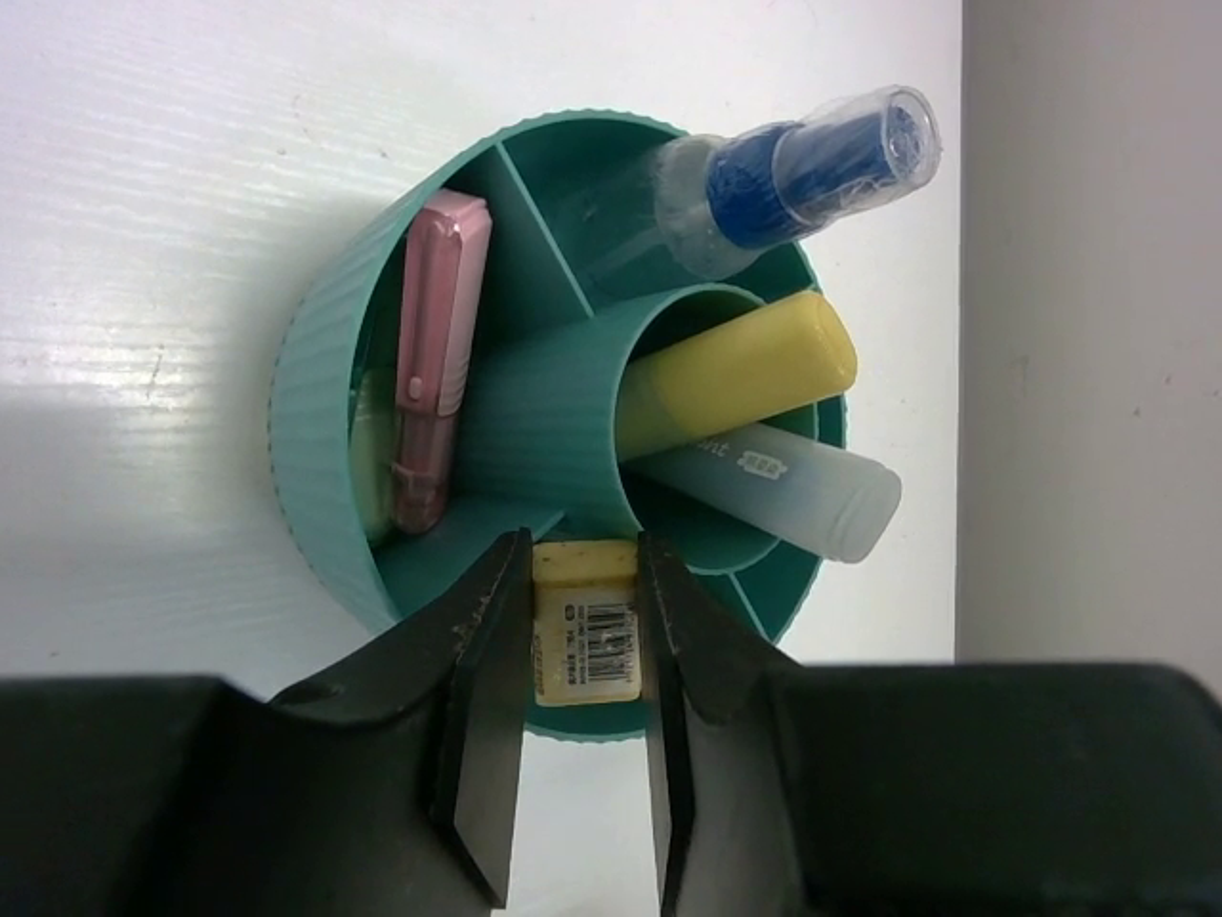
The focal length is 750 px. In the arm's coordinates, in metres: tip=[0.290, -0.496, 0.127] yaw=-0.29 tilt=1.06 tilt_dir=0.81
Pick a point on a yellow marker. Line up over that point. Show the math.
Yellow marker: pixel (787, 354)
Going straight down, the gripper lands at: (584, 552)
Error right in the image ≈ 0.035 m
Error up in the image ≈ 0.040 m
Image right, in the arm's axes = (cos(yaw), sin(yaw)) = (cos(-0.29), sin(-0.29)) = (0.958, -0.286)
Image up, in the arm's axes = (-sin(yaw), cos(yaw)) = (0.286, 0.958)
Move = error right × image right + error up × image up = 0.035 × (0.958, -0.286) + 0.040 × (0.286, 0.958) = (0.045, 0.028) m
New position = tip + move = (0.290, -0.496) + (0.045, 0.028) = (0.335, -0.468) m
Distance to move = √(0.045² + 0.028²) = 0.053 m
Lined up already (within 0.02 m)? 0.053 ≥ 0.02, so no
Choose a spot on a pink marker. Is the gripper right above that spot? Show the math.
Pink marker: pixel (447, 237)
Going straight down, the gripper lands at: (584, 552)
Error right in the image ≈ -0.018 m
Error up in the image ≈ 0.065 m
Image right, in the arm's axes = (cos(yaw), sin(yaw)) = (cos(-0.29), sin(-0.29)) = (0.958, -0.286)
Image up, in the arm's axes = (-sin(yaw), cos(yaw)) = (0.286, 0.958)
Move = error right × image right + error up × image up = -0.018 × (0.958, -0.286) + 0.065 × (0.286, 0.958) = (0.001, 0.067) m
New position = tip + move = (0.290, -0.496) + (0.001, 0.067) = (0.291, -0.429) m
Distance to move = √(0.001² + 0.067²) = 0.067 m
Lined up (within 0.02 m)? 0.067 ≥ 0.02, so no
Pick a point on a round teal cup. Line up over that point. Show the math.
Round teal cup: pixel (537, 467)
Going straight down, the gripper lands at: (584, 552)
Error right in the image ≈ 0.001 m
Error up in the image ≈ 0.017 m
Image right, in the arm's axes = (cos(yaw), sin(yaw)) = (cos(-0.29), sin(-0.29)) = (0.958, -0.286)
Image up, in the arm's axes = (-sin(yaw), cos(yaw)) = (0.286, 0.958)
Move = error right × image right + error up × image up = 0.001 × (0.958, -0.286) + 0.017 × (0.286, 0.958) = (0.006, 0.016) m
New position = tip + move = (0.290, -0.496) + (0.006, 0.016) = (0.296, -0.480) m
Distance to move = √(0.006² + 0.016²) = 0.017 m
Lined up already (within 0.02 m)? 0.017 < 0.02, so yes
